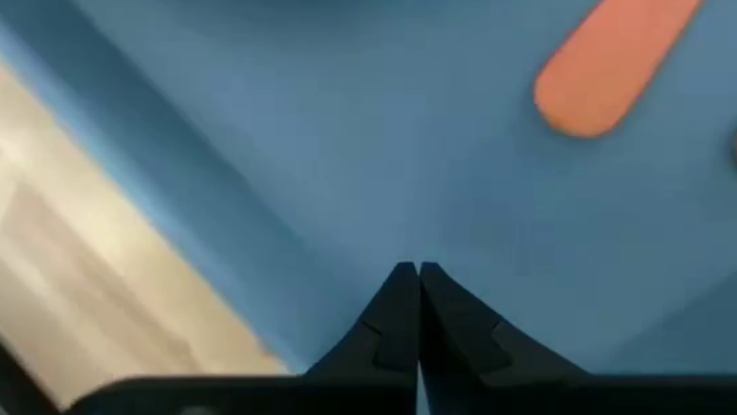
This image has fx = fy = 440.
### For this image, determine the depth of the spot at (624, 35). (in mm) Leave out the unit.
102

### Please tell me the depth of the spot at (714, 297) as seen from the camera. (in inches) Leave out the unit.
4.3

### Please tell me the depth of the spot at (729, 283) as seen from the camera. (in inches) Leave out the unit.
4.2

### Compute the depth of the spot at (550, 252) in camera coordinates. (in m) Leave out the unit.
0.125

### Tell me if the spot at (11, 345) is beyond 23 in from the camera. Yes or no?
No

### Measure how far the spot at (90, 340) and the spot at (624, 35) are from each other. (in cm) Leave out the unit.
28.0

